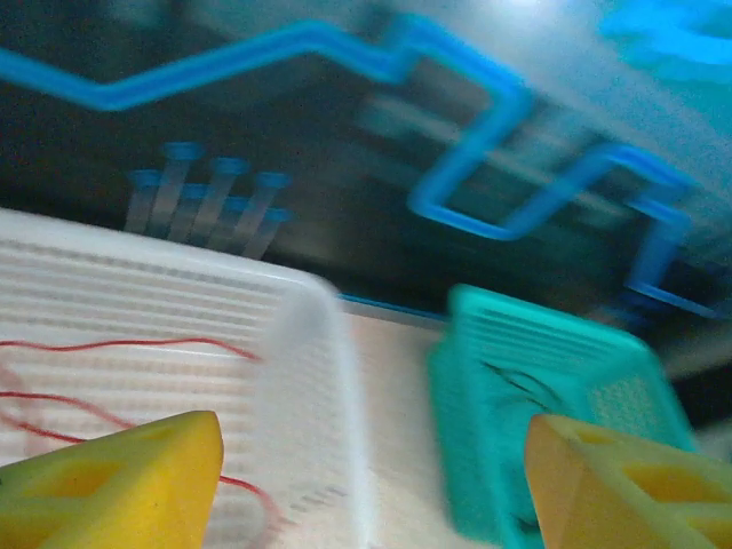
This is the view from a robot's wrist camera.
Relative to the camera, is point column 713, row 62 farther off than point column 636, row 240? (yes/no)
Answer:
no
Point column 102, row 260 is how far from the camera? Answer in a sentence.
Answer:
Looking through the camera, point column 102, row 260 is about 30.2 centimetres away.
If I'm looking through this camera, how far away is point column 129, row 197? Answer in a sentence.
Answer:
The estimated depth of point column 129, row 197 from the camera is 37.8 centimetres.
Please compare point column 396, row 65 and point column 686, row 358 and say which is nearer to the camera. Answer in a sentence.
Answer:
Measured from the camera, the closer of point column 396, row 65 and point column 686, row 358 is point column 396, row 65.
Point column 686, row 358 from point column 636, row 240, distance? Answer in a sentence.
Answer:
The straight-line distance between point column 686, row 358 and point column 636, row 240 is 41.5 centimetres.
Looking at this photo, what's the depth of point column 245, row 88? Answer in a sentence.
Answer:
Point column 245, row 88 has a depth from the camera of 30.7 centimetres.
